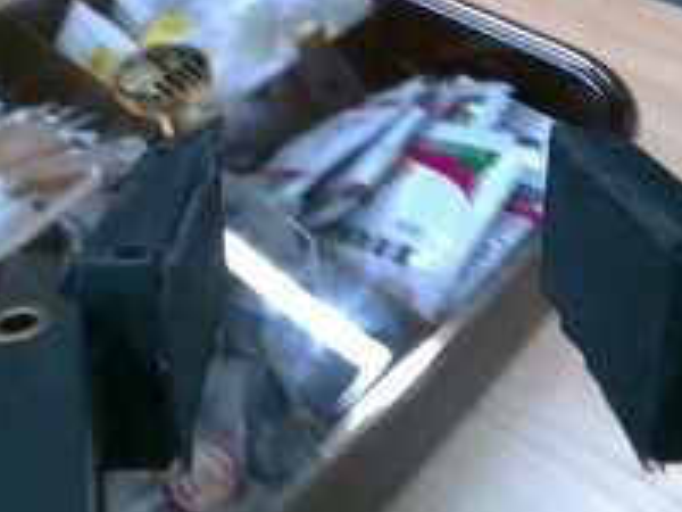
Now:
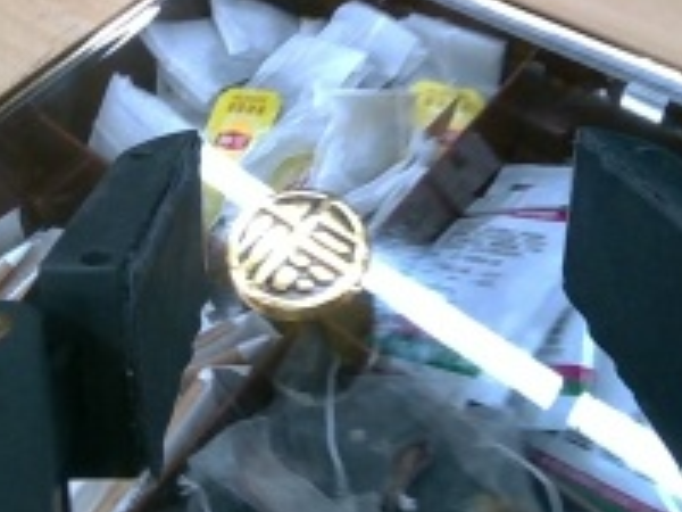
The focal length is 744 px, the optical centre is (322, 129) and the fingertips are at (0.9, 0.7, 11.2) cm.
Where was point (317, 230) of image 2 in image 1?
[181, 67]
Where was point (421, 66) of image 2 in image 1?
[309, 12]
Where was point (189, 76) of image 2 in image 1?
[134, 7]
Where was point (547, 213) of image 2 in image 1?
[378, 106]
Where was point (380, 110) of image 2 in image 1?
[264, 31]
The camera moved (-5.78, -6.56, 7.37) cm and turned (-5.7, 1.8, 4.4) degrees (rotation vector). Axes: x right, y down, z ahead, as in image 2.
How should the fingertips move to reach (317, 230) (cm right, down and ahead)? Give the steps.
In image 1: (181, 67)
Lens distortion: small
Without the rotation = (181, 67) rotated by (5.7, -1.8, -4.4) degrees = (147, 3)
Parallax in y = 3 − 230 = -227 px
Pixels from centre = 3 − 129 = -126 px
Depth = (focal length × move down − pixels from centre × move ahead) ÷ parallax = (744 × (-6.56) − (-126) × 7.37) ÷ (-227) = (-4880.64 − (-928.62)) ÷ (-227) = -3952.02 ÷ (-227) = 17.4 cm
Right of the camera = (x − centre x) × depth ÷ focal length = (317 − 322) × 17.4 ÷ 744 = -0.1 cm
Down from the camera = (y − centre y) × depth ÷ focal length = (230 − 129) × 17.4 ÷ 744 = 2.4 cm
From the fingertips = (right, down, depth) − fingertips = (-0.1, 2.4, 17.4) − (0.9, 0.7, 11.2) = (-1.0, 1.7, 6.2) cm
Would the fingertips close on that exact spot? no
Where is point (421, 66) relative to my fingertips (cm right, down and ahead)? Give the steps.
In image 1: (309, 12)
Lens distortion: small
Without the rotation = (309, 12) rotated by (5.7, -1.8, -4.4) degrees = (273, -63)
Parallax in x = 273 − 421 = -148 px
Pixels from centre = 273 − 322 = -49 px
Depth = (focal length × move right − pixels from centre × move ahead) ÷ parallax = (744 × (-5.78) − (-49) × 7.37) ÷ (-148) = (-4300.32 − (-361.13)) ÷ (-148) = -3939.19 ÷ (-148) = 26.6 cm
Right of the camera = (x − centre x) × depth ÷ focal length = (421 − 322) × 26.6 ÷ 744 = 3.5 cm
Down from the camera = (y − centre y) × depth ÷ focal length = (66 − 129) × 26.6 ÷ 744 = -2.3 cm
From the fingertips = (right, down, depth) − fingertips = (3.5, -2.3, 26.6) − (0.9, 0.7, 11.2) = (2.6, -3.0, 15.4) cm
Would the fingertips close on that exact spot? no
